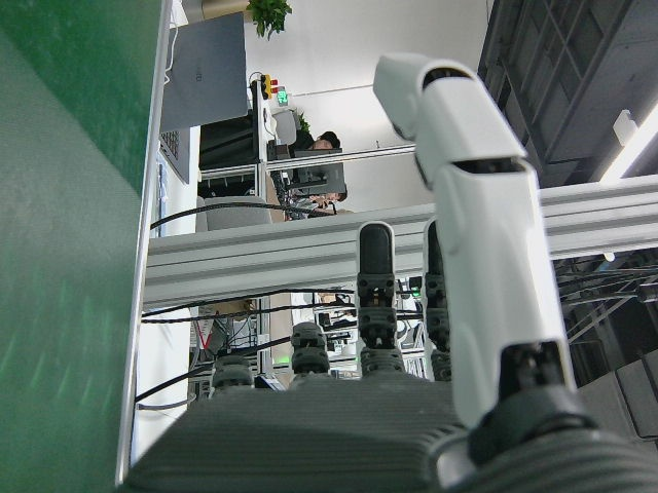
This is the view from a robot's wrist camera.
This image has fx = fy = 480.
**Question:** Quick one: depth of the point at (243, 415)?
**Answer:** Close to 8.9 cm.

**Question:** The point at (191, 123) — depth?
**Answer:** The depth is 105.0 cm.

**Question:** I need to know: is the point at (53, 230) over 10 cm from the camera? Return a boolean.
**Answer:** True

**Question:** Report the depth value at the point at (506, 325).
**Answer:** 7.6 cm, roughly.

